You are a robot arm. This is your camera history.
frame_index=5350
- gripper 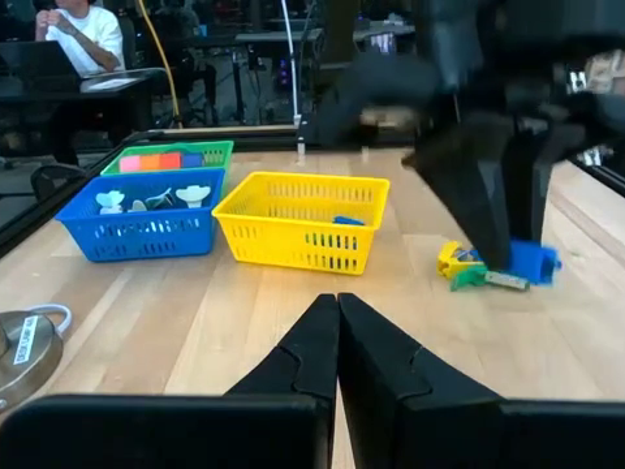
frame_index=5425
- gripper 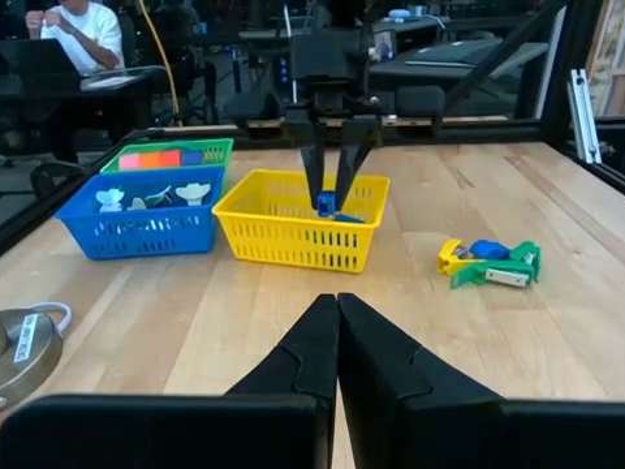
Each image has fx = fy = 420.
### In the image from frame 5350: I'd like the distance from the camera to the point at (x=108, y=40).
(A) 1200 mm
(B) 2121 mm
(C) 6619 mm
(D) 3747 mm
(B) 2121 mm

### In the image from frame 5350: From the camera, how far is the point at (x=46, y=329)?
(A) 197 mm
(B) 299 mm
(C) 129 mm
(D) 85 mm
(B) 299 mm

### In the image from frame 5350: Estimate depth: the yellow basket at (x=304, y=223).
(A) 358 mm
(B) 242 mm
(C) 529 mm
(A) 358 mm

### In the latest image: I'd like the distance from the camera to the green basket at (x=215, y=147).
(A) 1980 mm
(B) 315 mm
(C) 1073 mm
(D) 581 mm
(D) 581 mm

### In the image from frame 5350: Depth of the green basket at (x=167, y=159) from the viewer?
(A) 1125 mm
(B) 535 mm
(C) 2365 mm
(B) 535 mm

